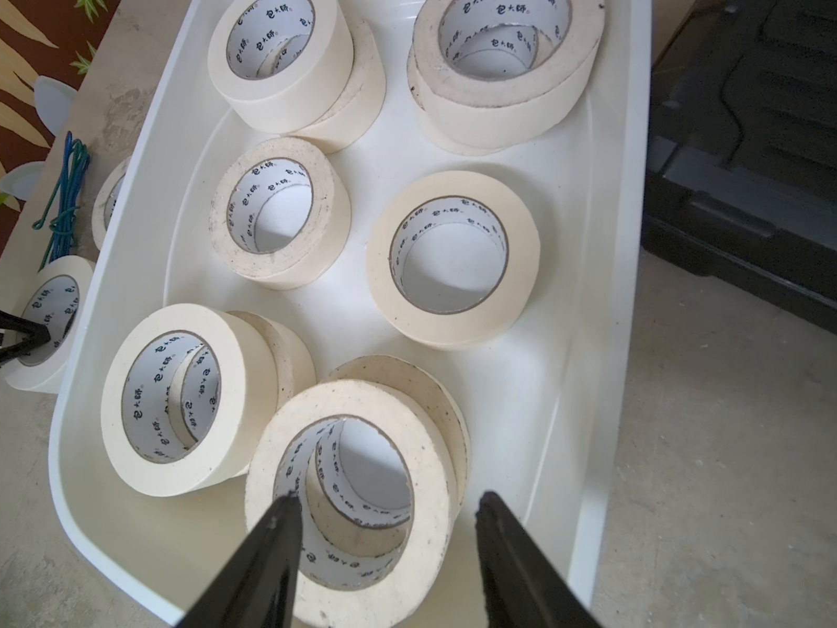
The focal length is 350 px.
[request] If the robot grabbed at the view's centre and missed the art tape roll at (x=283, y=164), which way should the next attempt move, left or right?
[reply] left
[request] Turning the image 90 degrees clockwise, in which half would the art tape roll at (x=283, y=164) land, bottom or top?
[reply] top
